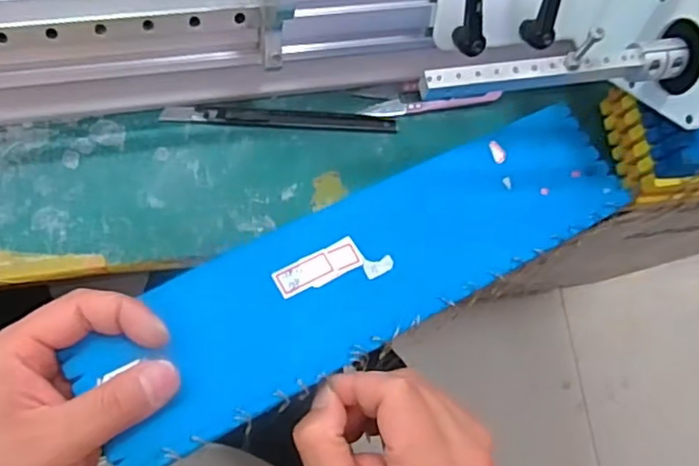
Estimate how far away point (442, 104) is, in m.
0.424
